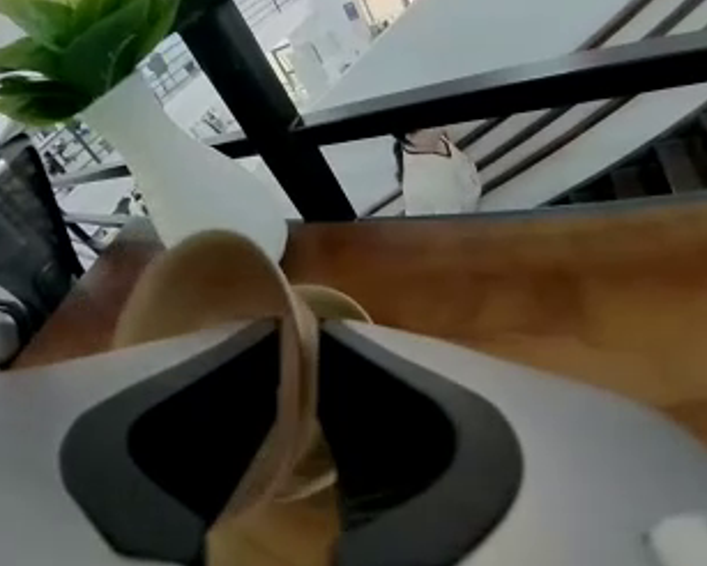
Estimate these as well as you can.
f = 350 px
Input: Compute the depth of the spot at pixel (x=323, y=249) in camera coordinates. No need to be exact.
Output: 12 in
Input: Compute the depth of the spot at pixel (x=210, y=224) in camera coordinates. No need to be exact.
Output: 10 in
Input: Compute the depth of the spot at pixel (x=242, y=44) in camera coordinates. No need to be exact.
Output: 11 in
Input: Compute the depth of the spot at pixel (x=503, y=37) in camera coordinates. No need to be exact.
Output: 54 in
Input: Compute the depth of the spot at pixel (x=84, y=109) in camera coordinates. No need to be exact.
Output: 7 in
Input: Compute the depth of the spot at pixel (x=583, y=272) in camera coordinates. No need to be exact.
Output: 8 in
